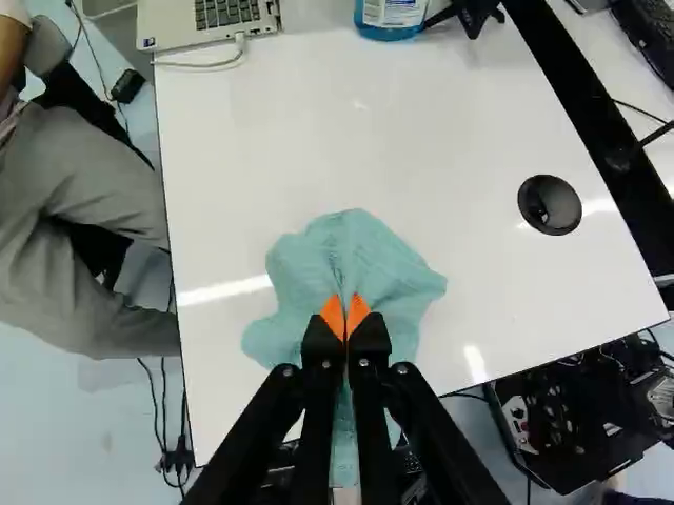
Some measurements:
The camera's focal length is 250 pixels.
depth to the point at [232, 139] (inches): 13.8
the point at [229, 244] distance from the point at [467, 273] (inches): 11.8
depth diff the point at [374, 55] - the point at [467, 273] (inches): 3.2
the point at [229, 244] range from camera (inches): 12.4
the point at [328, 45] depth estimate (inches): 15.6
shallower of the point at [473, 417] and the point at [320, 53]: point at [320, 53]
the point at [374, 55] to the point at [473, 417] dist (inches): 46.1
